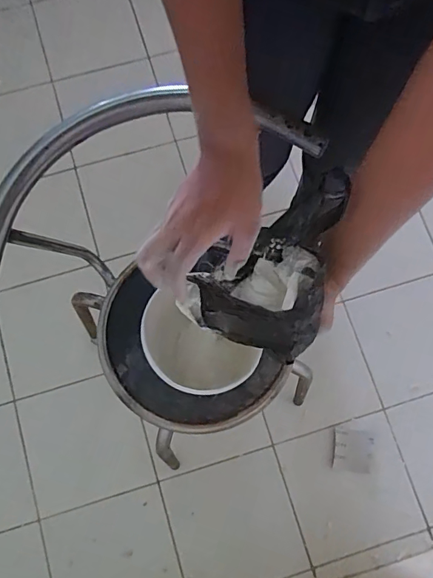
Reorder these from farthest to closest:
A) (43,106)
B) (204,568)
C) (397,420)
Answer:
(43,106) > (397,420) > (204,568)

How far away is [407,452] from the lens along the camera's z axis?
1172 millimetres

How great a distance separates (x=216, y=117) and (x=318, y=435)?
3.153ft

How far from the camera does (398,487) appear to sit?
3.758 ft

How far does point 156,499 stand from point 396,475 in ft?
2.069

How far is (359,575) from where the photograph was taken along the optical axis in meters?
1.050

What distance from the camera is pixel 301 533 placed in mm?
1101

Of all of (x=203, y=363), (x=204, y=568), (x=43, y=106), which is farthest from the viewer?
(x=43, y=106)

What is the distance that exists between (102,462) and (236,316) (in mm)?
883

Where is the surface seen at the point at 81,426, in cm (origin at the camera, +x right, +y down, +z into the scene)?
(-35.6, 36.6, 118.3)

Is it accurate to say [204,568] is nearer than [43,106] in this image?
Yes

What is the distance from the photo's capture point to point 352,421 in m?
1.181

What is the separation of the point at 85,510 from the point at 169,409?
597mm

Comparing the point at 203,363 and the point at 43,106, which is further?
the point at 43,106

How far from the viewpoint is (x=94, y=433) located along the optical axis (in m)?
1.182

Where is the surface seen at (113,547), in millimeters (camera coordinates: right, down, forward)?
(-259, 652, 1100)

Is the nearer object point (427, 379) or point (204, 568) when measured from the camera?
point (204, 568)

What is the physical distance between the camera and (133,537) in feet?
3.644

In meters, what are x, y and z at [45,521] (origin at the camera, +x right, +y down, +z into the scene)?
(-0.430, 0.587, 1.106)

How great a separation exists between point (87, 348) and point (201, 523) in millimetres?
574

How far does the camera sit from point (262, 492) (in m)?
1.136

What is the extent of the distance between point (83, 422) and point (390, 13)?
3.533ft

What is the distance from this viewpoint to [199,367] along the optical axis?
697 mm
